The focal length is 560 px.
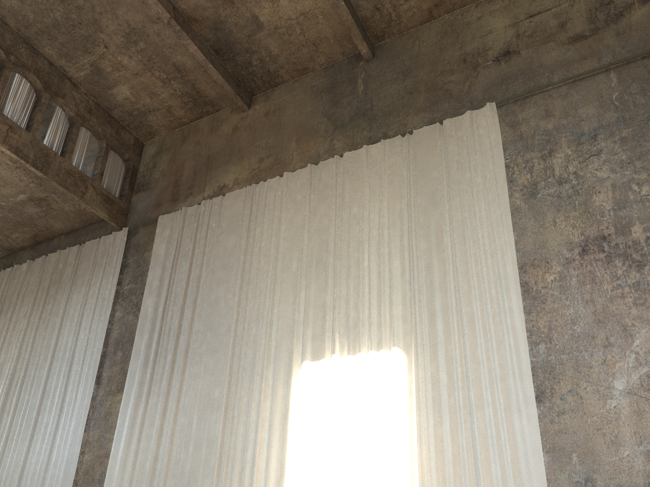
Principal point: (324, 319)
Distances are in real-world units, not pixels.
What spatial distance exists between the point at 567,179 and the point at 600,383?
3.25 meters

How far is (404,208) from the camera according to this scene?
9.56 meters

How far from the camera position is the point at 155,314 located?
11.6 m

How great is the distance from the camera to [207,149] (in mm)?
13341

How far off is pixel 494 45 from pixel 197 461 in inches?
363

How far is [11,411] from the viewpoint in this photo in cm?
1268

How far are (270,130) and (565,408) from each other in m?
8.67

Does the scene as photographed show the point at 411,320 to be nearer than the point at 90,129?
Yes

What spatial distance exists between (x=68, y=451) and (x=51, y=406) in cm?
140

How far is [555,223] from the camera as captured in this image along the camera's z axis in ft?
27.2

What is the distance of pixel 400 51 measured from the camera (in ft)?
37.6

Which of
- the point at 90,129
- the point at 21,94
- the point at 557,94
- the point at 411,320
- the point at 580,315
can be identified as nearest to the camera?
the point at 580,315

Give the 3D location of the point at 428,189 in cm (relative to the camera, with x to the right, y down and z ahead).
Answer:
(176, -220, 947)

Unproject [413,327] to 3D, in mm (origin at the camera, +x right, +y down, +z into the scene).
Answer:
(1346, 132, 8479)

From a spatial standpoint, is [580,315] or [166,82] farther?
[166,82]

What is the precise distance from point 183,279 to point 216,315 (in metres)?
1.42

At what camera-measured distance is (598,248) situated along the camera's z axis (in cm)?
783

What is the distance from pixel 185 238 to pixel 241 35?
444cm

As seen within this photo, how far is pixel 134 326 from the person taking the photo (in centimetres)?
1202

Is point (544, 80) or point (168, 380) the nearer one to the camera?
point (544, 80)

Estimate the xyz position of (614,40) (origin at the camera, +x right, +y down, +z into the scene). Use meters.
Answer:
(4.71, -4.54, 9.08)

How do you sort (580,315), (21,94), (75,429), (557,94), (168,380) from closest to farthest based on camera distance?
(580,315) < (557,94) < (168,380) < (75,429) < (21,94)

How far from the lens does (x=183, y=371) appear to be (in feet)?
34.5
